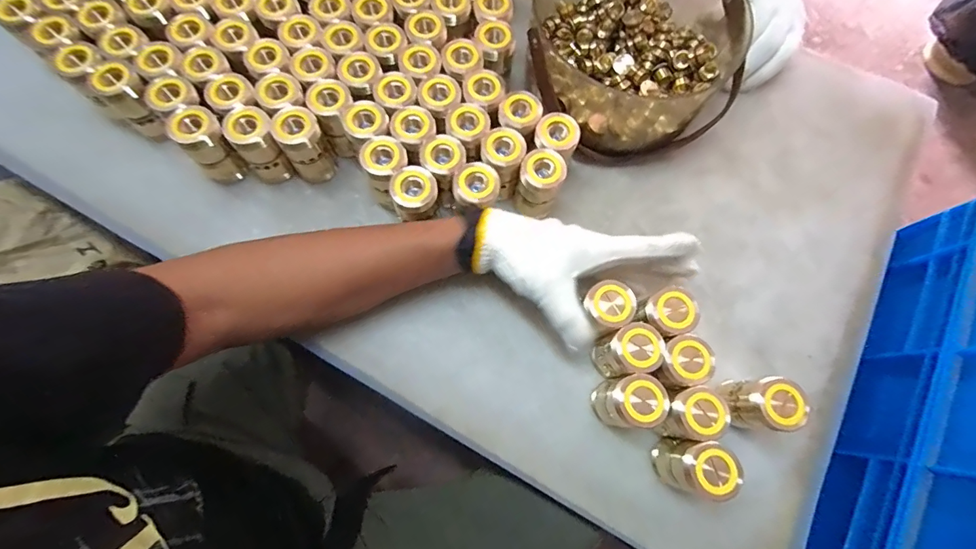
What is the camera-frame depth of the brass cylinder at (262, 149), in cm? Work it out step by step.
Edges: (238, 107), (276, 183)
Real span parallel to the image plane ~ 8.0 cm
Span in pixels = sqrt((276 - 238)**2 + (183 - 107)**2) = 85 px
Focal length ~ 440 px
Depth = focal length * real span / span in pixels = 440 * 8.0 / 85 = 41.4 cm
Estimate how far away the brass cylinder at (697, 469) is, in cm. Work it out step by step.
Edges: (651, 451), (743, 480)
Real span parallel to the image plane ~ 7.9 cm
Span in pixels = sqrt((743 - 651)**2 + (480 - 451)**2) = 96 px
Depth = focal length * real span / span in pixels = 440 * 7.9 / 96 = 36.2 cm
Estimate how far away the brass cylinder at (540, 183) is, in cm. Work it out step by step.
Edges: (549, 149), (532, 217)
Real span parallel to the image plane ~ 6.6 cm
Span in pixels = sqrt((549 - 532)**2 + (217 - 149)**2) = 70 px
Depth = focal length * real span / span in pixels = 440 * 6.6 / 70 = 41.5 cm
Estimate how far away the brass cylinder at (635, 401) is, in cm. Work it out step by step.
Edges: (590, 400), (669, 400)
Real span parallel to the image plane ~ 6.6 cm
Span in pixels = 669 - 590 = 79 px
Depth = focal length * real span / span in pixels = 440 * 6.6 / 79 = 36.8 cm
